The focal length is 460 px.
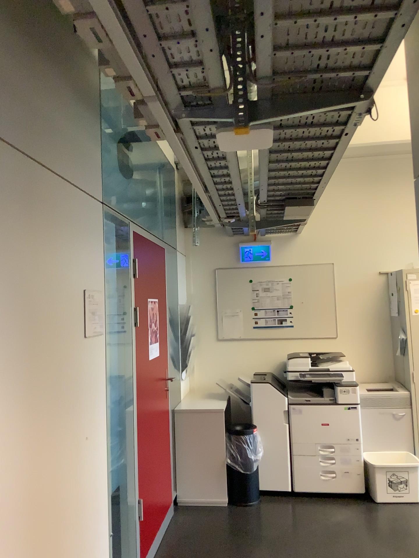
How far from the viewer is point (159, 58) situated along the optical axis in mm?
1352

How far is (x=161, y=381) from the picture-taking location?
3432mm

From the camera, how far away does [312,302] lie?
467 centimetres

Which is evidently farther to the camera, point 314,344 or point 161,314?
point 314,344

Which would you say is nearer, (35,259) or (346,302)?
(35,259)

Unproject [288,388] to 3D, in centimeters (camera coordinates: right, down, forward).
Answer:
(70, 102, 411)

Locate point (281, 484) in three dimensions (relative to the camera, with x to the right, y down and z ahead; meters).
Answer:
(0.62, 1.78, 3.92)

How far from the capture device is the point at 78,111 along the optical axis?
2137mm

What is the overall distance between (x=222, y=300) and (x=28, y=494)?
11.1 ft

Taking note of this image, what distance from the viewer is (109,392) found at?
2625 mm

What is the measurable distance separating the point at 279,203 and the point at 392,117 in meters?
1.52

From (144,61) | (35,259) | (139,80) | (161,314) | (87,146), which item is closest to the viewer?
(144,61)

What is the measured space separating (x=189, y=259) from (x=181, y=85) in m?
3.36

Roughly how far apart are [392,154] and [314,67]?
3.59 meters

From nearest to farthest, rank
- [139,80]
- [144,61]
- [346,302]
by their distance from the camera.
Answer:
1. [144,61]
2. [139,80]
3. [346,302]

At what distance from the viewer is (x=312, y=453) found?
390 cm

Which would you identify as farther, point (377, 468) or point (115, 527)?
point (377, 468)

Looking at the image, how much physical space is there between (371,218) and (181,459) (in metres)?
2.92

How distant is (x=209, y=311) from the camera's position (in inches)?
188

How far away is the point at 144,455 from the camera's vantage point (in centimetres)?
296

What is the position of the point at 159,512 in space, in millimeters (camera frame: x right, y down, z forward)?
(-333, 1620, 3139)

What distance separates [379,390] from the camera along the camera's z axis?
160 inches

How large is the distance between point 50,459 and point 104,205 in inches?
54.2
